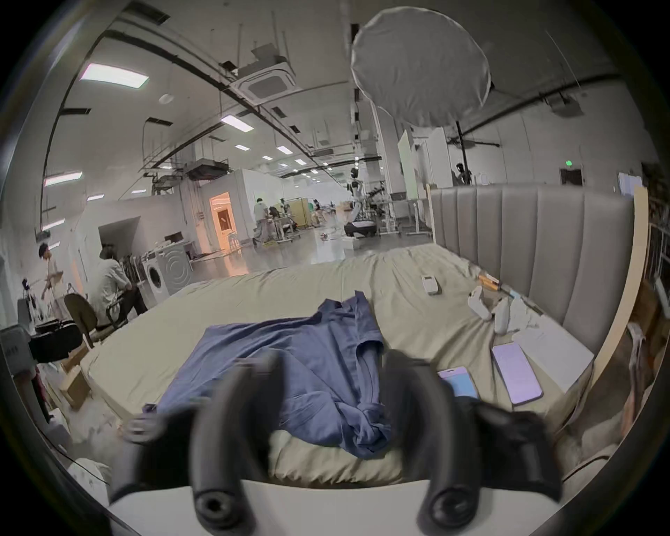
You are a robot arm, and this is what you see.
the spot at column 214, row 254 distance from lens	253 inches
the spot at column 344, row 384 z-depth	14 inches
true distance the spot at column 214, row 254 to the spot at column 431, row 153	287 inches
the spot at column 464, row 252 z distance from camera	32 inches
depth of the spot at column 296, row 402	13 inches
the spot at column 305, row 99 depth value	215 inches
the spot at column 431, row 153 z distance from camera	109 inches
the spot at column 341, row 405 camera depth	12 inches
